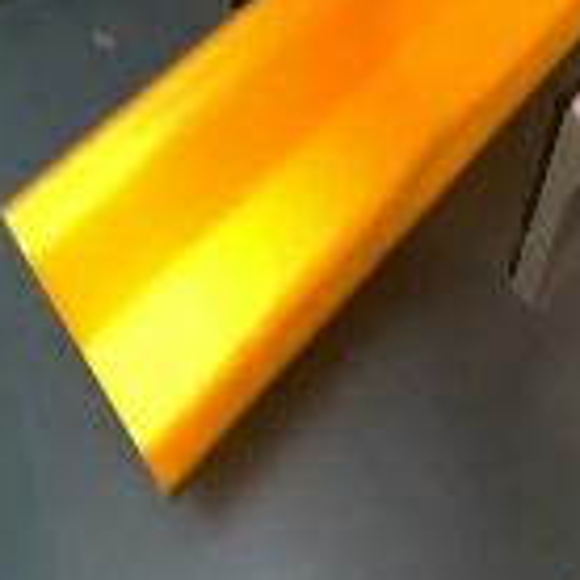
Between the surface at (86, 367) and the surface at (514, 439), the one that lies farther from the camera is the surface at (86, 367).
The direct distance between the surface at (245, 552) and the surface at (132, 31) works out to 12.9 cm.
The vector from the surface at (283, 132) to the surface at (527, 456) has a length of 7.0 cm.
